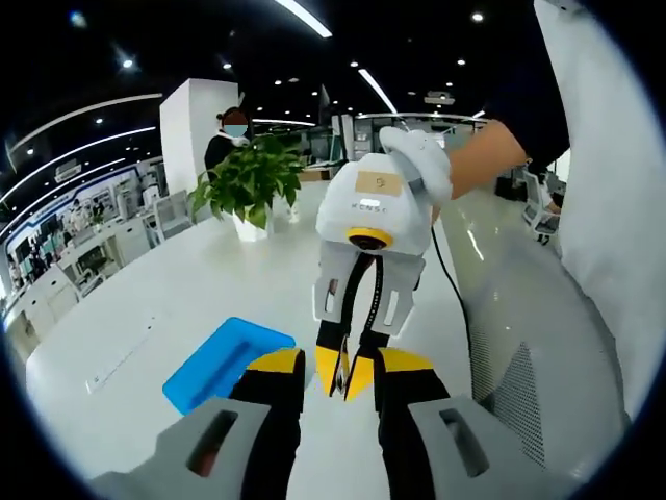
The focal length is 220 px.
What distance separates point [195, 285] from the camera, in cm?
47.8 cm
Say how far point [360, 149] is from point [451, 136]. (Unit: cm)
251.5 cm
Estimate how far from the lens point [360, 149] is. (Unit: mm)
5432 mm
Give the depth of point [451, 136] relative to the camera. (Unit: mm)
4689 mm
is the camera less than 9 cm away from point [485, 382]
no
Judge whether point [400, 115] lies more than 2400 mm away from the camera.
yes
